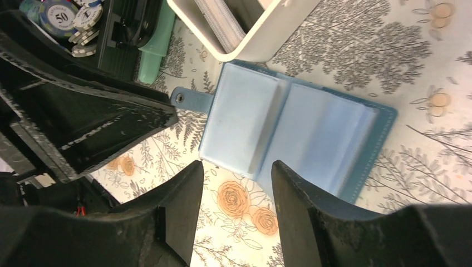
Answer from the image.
Depth-wise, along the approach, the card holder at column 280, row 118 lies in front of the fingers by 6 cm.
Measured sideways from the fingers, the position of the card holder at column 280, row 118 is 4 cm to the right.
